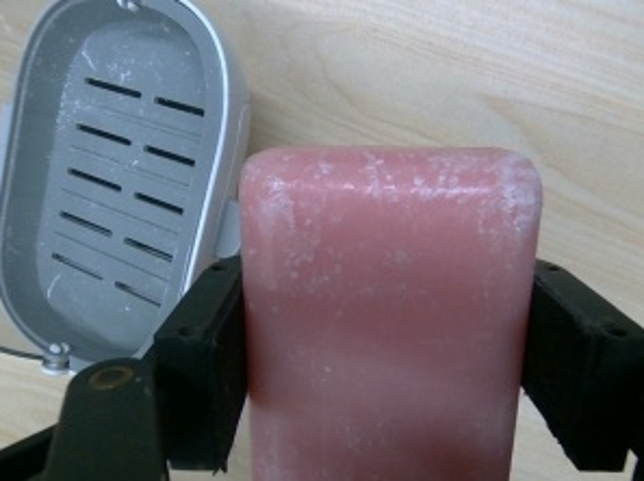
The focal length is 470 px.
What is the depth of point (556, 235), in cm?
19.5
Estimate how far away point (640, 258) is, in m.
0.194
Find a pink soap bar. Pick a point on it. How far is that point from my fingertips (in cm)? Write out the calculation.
Where the fingertips would meet: pixel (376, 287), depth: about 11.2 cm
Pink soap bar: pixel (389, 232), depth: about 7.1 cm
Ahead = object depth - fingertip depth = 7.1 - 11.2 = -4.1 cm
Right of the fingertips: about -0.1 cm
Down from the fingertips: about -1.1 cm
Total distance = sqrt(ahead^2 + right^2 + down^2) = sqrt((-4.1)^2 + (-0.1)^2 + (-1.1)^2) = 4.2 cm
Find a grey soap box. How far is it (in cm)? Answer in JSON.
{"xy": [85, 167], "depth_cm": 17.0}
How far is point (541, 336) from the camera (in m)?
0.083
